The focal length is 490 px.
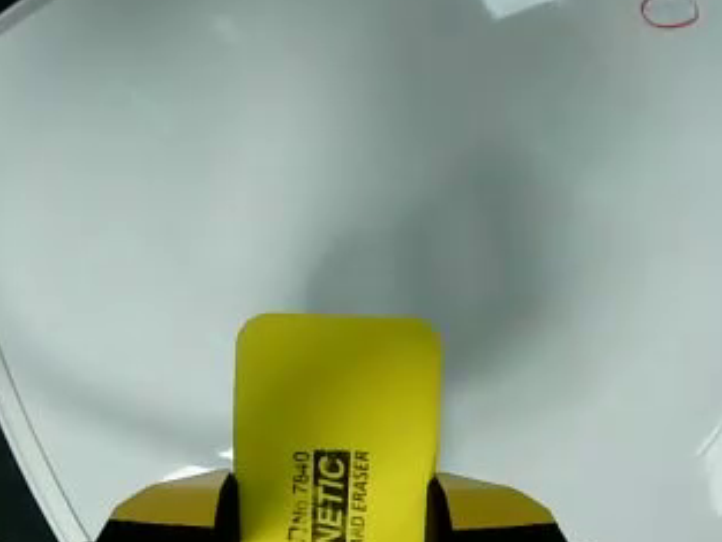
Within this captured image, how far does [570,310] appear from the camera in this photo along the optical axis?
18.1 cm

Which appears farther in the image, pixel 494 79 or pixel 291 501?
pixel 494 79

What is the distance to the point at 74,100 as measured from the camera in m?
0.180

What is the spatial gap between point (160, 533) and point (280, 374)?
0.145 feet

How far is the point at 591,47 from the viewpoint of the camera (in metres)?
0.191

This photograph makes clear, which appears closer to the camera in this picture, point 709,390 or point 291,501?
point 291,501

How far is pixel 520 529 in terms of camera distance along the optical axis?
0.242 ft

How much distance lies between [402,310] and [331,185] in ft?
0.176

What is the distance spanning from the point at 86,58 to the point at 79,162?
0.052 m

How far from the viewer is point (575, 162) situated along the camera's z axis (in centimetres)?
18.6

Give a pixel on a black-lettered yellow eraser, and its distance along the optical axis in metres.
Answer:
(337, 443), 0.102 metres

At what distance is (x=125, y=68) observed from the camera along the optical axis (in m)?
0.182

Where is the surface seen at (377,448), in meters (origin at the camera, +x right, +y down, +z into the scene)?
(0.004, 0.039, 0.103)

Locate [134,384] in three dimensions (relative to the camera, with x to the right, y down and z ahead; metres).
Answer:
(-0.088, 0.044, 0.172)

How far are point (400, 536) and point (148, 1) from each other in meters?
0.230

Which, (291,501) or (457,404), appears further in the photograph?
(457,404)

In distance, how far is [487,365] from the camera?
17.8cm

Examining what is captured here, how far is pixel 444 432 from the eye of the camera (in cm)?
17.6
